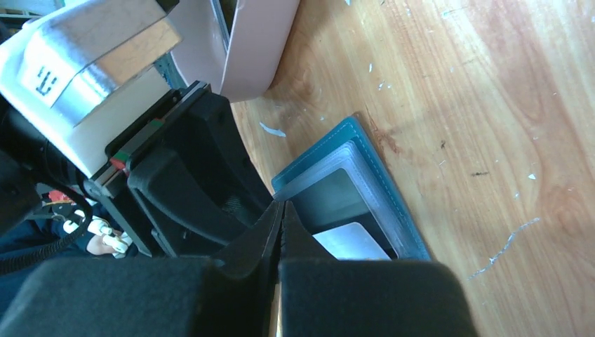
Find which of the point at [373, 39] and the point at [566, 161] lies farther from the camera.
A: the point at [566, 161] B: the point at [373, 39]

B

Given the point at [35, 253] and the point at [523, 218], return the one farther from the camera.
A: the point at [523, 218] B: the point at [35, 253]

B

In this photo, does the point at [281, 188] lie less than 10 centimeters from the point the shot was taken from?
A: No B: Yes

A

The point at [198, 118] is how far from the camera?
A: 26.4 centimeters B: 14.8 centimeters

B

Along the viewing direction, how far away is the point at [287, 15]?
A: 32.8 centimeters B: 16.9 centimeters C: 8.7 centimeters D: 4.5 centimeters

B

